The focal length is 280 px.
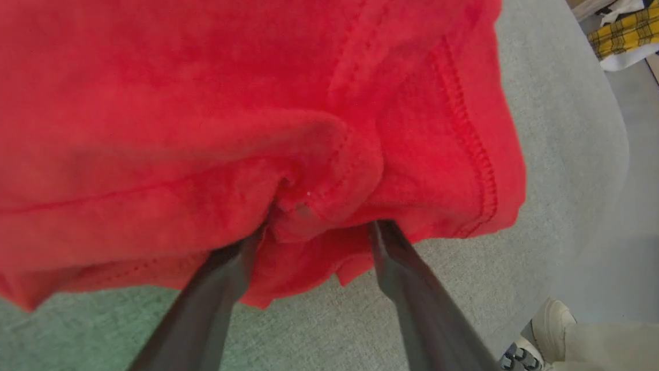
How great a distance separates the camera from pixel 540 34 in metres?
0.24

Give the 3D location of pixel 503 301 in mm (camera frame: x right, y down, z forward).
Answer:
(106, 71, 176)

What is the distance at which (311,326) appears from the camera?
11.8 cm

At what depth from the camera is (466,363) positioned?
5.6cm

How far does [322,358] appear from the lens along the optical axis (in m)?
0.12

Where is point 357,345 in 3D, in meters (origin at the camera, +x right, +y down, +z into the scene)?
(0.012, 0.070, 0.127)

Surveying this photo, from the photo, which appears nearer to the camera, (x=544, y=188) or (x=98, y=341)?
(x=98, y=341)

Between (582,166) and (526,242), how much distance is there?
0.367 feet

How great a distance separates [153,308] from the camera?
0.304ft

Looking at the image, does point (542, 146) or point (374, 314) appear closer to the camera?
point (374, 314)

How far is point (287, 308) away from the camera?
114mm

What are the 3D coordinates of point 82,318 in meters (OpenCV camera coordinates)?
(-0.076, 0.041, 0.084)

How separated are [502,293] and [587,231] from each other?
0.13 meters

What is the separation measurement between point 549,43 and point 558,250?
18.5 centimetres

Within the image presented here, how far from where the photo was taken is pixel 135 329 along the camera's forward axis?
9.1 centimetres

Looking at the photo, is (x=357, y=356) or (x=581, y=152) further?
(x=581, y=152)

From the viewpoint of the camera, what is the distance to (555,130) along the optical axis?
0.734ft

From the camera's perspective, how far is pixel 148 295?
0.09 m

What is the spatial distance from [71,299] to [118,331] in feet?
0.06

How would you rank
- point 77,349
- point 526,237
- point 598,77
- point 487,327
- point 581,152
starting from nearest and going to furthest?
point 77,349 → point 487,327 → point 526,237 → point 581,152 → point 598,77

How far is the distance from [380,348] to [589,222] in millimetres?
223

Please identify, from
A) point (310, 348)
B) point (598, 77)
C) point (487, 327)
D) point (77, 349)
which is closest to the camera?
point (77, 349)
